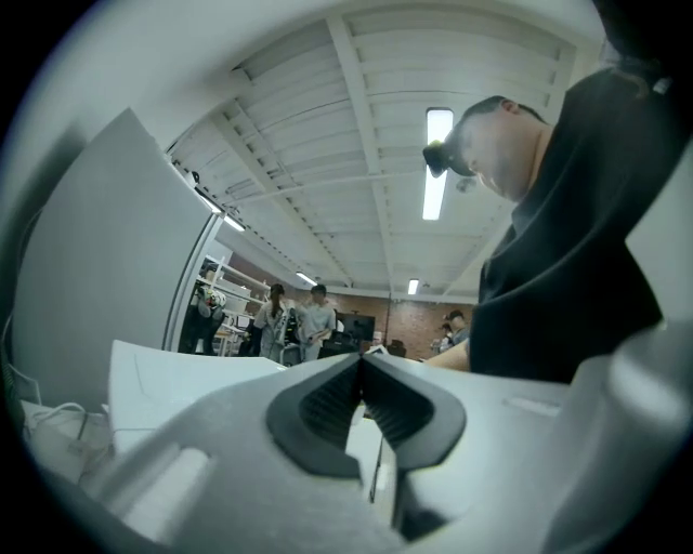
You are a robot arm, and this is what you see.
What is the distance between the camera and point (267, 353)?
around 1.65 m

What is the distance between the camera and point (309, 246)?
around 3.55 m

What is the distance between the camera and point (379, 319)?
around 4.43 m

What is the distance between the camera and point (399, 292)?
around 4.55 m

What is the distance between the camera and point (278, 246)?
around 3.81 m

